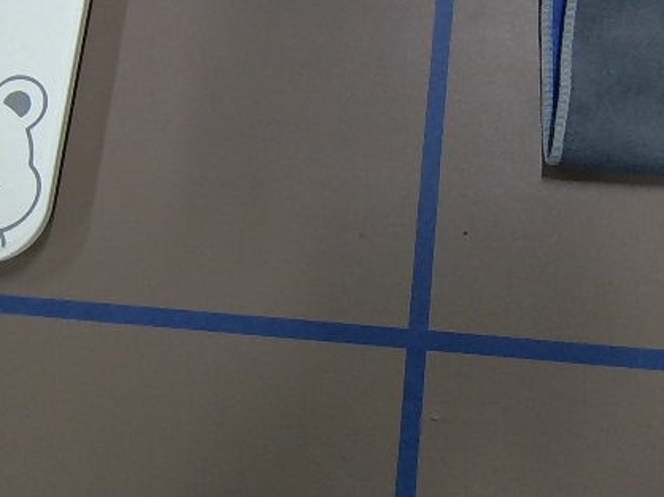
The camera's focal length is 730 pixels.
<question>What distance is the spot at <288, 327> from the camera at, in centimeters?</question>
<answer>38.5</answer>
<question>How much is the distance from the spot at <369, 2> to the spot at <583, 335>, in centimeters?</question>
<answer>21.6</answer>
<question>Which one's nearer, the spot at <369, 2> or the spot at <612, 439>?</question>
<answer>spot at <612, 439></answer>
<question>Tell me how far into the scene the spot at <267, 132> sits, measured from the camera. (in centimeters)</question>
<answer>40.4</answer>
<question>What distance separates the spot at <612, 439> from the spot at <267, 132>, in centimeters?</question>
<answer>23.6</answer>
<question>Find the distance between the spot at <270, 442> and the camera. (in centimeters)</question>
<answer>37.6</answer>
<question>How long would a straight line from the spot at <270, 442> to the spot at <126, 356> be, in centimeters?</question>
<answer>8.9</answer>
